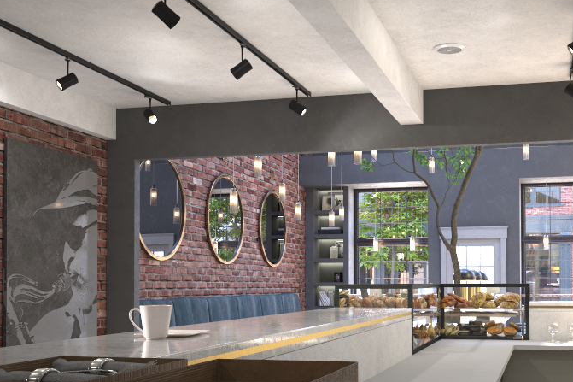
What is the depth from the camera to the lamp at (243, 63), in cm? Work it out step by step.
Edges: (243, 45), (231, 74)
Actual size parallel to the image plane ~ 21.1 cm
Size in pixels = sqrt((243 - 231)**2 + (74 - 45)**2) = 31 px
Focal length ~ 760 px
Depth = focal length * actual size / size in pixels = 760 * 21.1 / 31 = 517.3 cm
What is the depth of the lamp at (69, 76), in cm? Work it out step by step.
Edges: (66, 59), (77, 83)
Actual size parallel to the image plane ~ 19.3 cm
Size in pixels = sqrt((77 - 66)**2 + (83 - 59)**2) = 26 px
Depth = focal length * actual size / size in pixels = 760 * 19.3 / 26 = 564.2 cm
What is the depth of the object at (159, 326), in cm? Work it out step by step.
Edges: (136, 329), (206, 329)
Actual size parallel to the image plane ~ 20.8 cm
Size in pixels = 206 - 136 = 70 px
Depth = focal length * actual size / size in pixels = 760 * 20.8 / 70 = 225.8 cm
